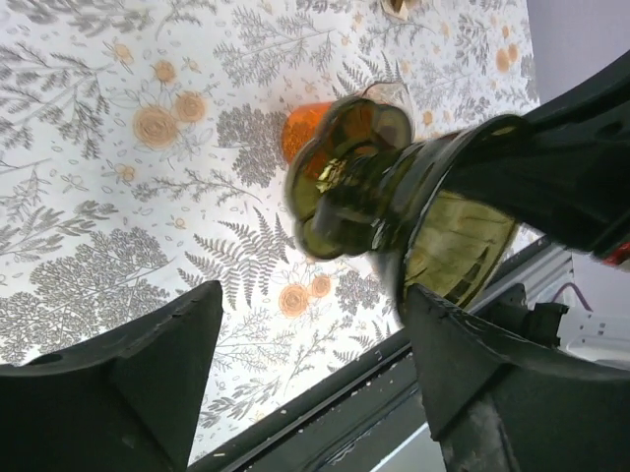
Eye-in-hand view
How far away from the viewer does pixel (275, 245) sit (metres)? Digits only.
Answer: 0.44
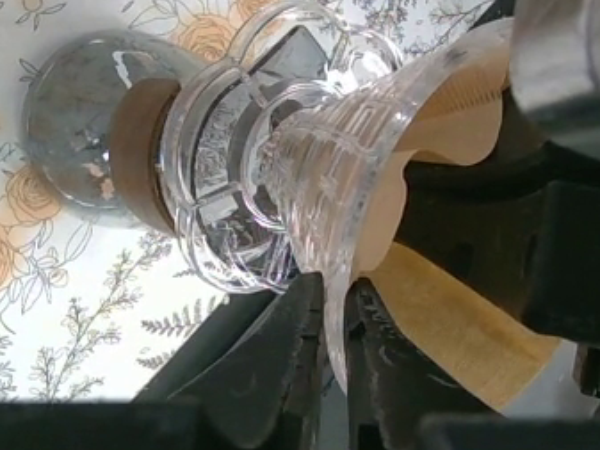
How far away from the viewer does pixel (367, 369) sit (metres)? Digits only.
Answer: 0.10
